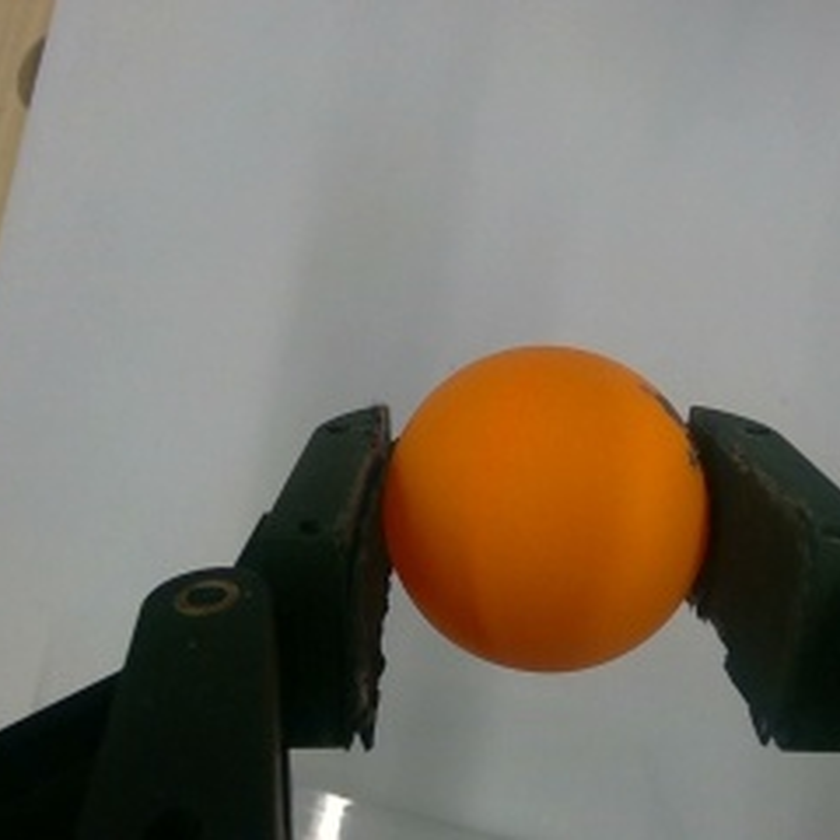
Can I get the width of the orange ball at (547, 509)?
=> 0.035 metres
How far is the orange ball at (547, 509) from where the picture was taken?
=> 0.076 metres
